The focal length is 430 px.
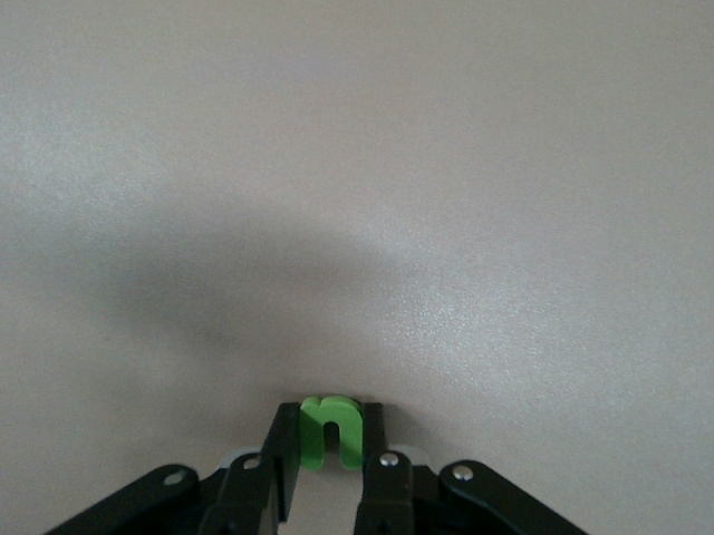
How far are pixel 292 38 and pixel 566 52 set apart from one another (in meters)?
0.110

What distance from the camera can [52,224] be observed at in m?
0.164

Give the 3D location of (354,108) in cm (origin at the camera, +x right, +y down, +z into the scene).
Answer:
(-0.2, -6.3, 16.9)

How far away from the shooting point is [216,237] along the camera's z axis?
16.5 centimetres

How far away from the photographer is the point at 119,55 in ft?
0.554

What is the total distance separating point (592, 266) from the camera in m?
0.167

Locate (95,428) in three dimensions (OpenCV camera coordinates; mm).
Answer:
(-98, 59, 159)

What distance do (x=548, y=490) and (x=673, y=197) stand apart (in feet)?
0.408

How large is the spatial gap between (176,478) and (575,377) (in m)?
0.141

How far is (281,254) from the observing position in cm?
16.5

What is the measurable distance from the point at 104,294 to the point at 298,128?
3.84 inches

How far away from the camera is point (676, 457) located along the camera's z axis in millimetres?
163

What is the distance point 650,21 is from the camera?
174 millimetres

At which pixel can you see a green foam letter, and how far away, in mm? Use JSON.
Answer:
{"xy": [350, 433], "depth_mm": 153}

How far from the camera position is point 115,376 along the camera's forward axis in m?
0.160
